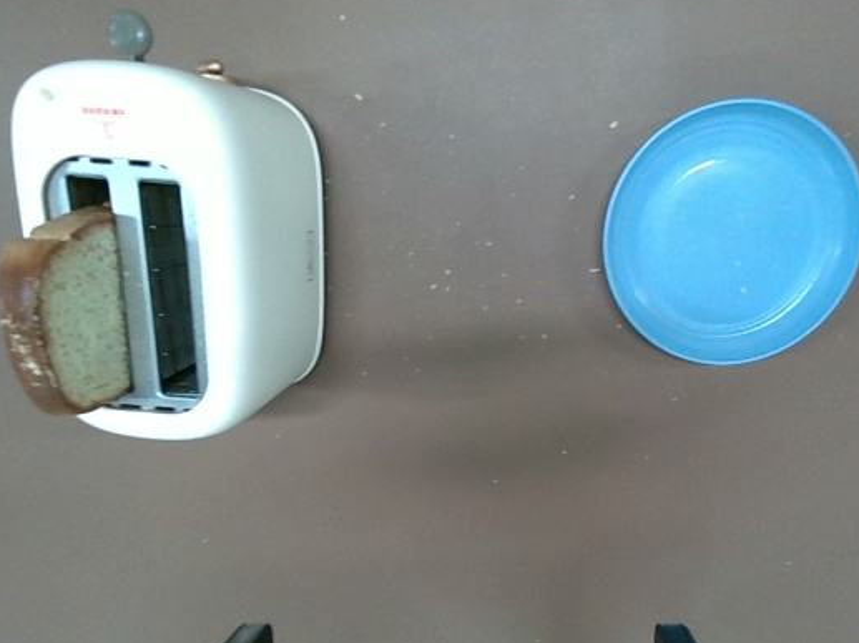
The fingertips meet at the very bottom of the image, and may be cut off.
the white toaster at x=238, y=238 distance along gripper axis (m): 0.222
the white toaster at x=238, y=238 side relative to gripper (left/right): left
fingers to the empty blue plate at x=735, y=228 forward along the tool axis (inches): 14.1
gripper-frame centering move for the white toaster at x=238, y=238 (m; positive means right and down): (-0.147, -0.134)
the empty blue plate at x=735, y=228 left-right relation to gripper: right
